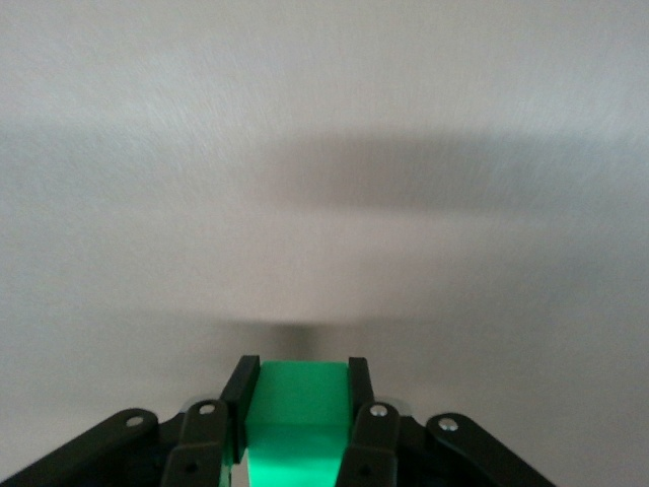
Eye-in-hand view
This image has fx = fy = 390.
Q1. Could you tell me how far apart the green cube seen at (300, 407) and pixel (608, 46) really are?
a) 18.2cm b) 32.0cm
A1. a

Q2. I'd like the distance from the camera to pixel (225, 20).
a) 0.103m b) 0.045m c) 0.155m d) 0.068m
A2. c

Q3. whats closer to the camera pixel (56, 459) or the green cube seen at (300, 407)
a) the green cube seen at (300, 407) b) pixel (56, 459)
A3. b

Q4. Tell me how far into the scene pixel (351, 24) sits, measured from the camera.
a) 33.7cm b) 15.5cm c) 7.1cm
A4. b

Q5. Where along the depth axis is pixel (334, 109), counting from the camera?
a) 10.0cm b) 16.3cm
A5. b

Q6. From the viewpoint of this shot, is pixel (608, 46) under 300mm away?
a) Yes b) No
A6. a

